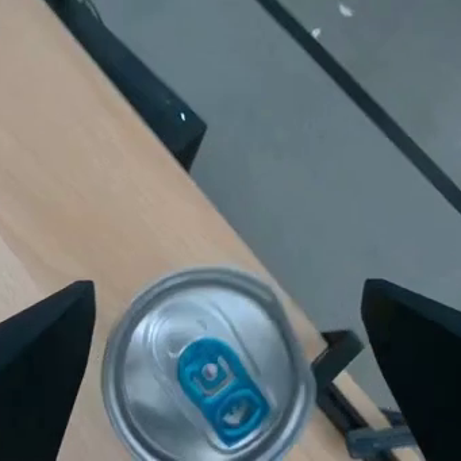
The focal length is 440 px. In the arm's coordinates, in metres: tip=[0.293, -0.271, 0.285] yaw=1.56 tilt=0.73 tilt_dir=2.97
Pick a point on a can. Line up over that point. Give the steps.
Can: pixel (210, 385)
Going straight down, the gripper lands at: (228, 301)
Offset right in the picture ≈ -0.005 m
Offset up in the picture ≈ -0.021 m
Picture right, in the arm's axes = (cos(yaw), sin(yaw)) = (cos(1.56), sin(1.56)) = (0.011, 1.000)
Picture up, in the arm's axes = (-sin(yaw), cos(yaw)) = (-1.000, 0.011)
Move = offset right · picture right + offset up · picture up = -0.005 · (0.011, 1.000) + (-0.021) · (-1.000, 0.011) = (0.021, -0.005) m
Goal = tip + move = (0.293, -0.271) + (0.021, -0.005) = (0.314, -0.276) m
Length of the move = √(0.021² + (-0.005)²) = 0.022 m
Lined up already (within 0.02 m)? 0.022 ≥ 0.02, so no
